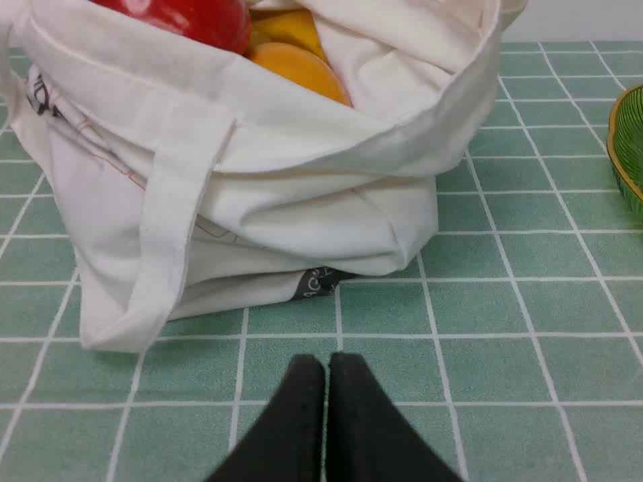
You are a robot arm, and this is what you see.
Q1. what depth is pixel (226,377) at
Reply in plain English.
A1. Its depth is about 283 millimetres.

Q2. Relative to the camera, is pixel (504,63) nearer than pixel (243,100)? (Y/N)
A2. N

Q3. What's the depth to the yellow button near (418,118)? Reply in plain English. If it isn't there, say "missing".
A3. missing

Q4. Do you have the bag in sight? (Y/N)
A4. Y

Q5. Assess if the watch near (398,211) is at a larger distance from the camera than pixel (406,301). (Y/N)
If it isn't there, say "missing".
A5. missing

